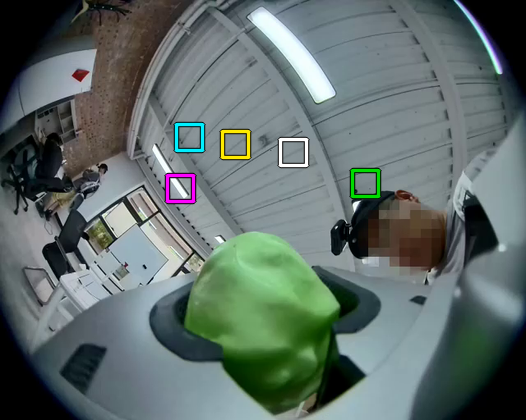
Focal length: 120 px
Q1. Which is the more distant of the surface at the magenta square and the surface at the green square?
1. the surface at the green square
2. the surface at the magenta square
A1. 2.

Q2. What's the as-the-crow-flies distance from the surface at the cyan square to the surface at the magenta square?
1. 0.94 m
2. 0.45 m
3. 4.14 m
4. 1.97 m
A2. 1.

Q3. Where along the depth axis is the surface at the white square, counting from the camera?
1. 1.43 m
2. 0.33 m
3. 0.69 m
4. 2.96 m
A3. 1.

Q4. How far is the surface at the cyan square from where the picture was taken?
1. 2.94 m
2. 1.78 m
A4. 2.

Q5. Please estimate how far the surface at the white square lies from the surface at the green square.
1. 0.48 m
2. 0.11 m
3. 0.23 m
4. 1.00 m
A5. 4.

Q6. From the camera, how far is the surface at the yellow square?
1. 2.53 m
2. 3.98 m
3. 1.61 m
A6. 3.

